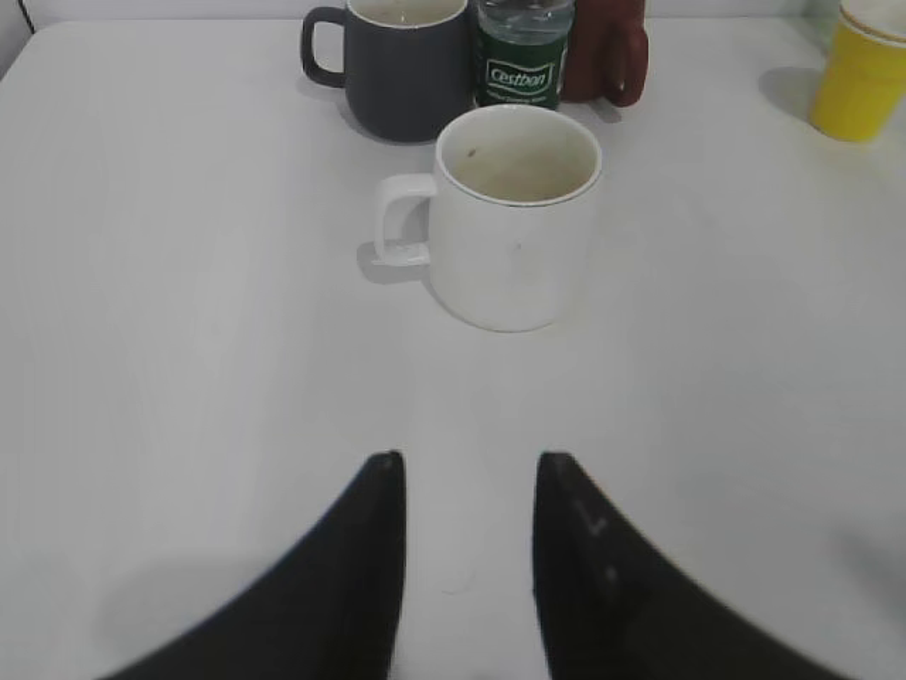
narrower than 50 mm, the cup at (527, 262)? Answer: no
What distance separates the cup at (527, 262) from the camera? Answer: 336 mm
